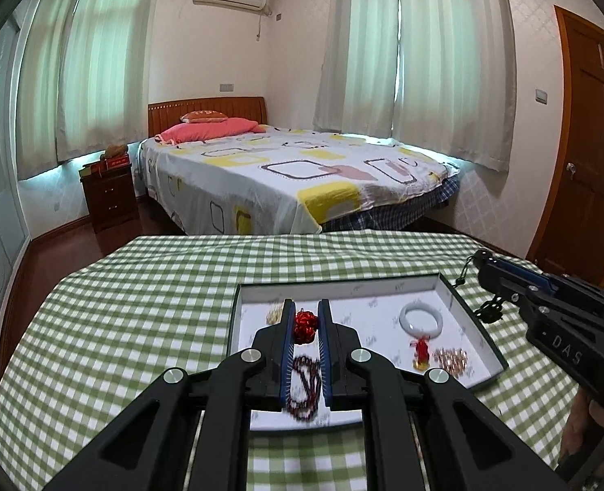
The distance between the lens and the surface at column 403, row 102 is 1.48 m.
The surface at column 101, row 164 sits 1.42 m from the camera.
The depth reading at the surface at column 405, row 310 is 0.34 m.
